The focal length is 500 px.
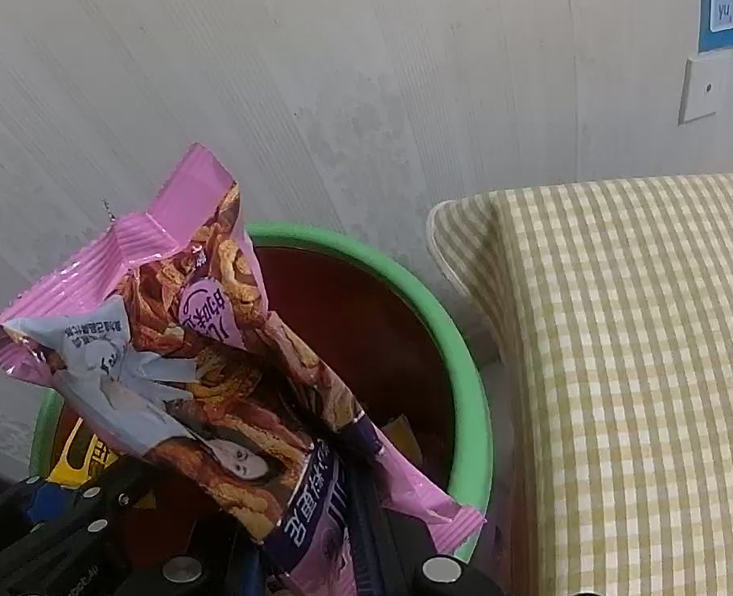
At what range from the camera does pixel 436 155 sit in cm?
41.8

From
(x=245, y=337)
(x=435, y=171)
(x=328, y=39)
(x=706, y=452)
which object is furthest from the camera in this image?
(x=435, y=171)

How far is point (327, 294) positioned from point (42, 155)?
227 mm

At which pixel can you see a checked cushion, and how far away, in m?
(706,393), 0.180 m

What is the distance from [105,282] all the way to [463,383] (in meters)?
0.139

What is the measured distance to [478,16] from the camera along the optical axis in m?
0.329

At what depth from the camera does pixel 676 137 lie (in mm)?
499

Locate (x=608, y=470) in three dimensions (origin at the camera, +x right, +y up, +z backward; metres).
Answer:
(0.099, -0.065, -0.172)

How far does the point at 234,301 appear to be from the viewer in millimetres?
95

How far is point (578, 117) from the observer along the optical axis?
0.435 meters

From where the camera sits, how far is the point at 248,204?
387mm

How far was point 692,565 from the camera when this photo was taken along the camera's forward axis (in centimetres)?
14.1

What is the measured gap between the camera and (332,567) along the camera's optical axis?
3.77 inches

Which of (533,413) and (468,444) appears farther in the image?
(533,413)

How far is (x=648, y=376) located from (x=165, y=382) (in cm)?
19.6

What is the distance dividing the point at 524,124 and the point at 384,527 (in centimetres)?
41.9

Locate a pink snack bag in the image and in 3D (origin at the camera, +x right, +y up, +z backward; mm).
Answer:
(215, 409), at (-28, -21, -89)

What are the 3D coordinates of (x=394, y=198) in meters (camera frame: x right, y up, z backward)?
(0.026, 0.089, -0.438)

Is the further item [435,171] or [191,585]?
[435,171]
